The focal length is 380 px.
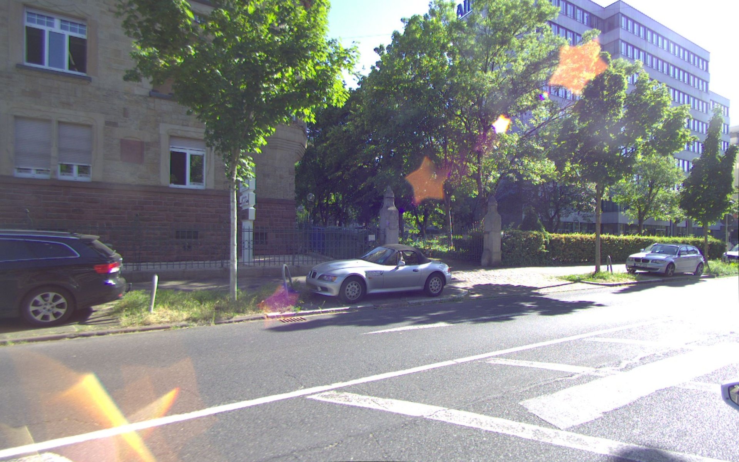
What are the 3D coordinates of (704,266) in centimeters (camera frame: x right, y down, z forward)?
(1704, 162, 1941)

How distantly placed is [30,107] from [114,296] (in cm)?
915

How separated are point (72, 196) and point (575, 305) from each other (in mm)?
15849

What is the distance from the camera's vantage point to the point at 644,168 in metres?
40.8

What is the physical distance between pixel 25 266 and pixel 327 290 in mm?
5352

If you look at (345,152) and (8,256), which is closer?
(8,256)

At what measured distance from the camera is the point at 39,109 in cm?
1267

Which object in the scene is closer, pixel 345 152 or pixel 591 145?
pixel 591 145

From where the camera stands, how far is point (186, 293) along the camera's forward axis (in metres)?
7.92

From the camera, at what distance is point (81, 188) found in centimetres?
1317

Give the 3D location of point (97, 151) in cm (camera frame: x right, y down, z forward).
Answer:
(-975, -282, 1343)

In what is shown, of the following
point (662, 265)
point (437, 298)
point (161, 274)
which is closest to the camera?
point (437, 298)

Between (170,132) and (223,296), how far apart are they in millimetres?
9653

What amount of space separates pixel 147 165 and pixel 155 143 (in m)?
0.83

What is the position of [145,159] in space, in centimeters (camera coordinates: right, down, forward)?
(-848, -266, 1414)

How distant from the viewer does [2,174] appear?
12.1m

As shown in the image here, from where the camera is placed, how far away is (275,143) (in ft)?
60.9

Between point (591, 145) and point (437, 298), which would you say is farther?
point (591, 145)

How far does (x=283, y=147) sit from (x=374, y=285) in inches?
471

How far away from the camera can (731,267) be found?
2012 centimetres

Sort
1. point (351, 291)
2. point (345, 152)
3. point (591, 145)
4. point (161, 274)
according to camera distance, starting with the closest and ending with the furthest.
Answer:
point (351, 291) → point (161, 274) → point (591, 145) → point (345, 152)

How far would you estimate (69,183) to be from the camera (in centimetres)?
1303

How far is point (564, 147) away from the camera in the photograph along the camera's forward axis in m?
15.4
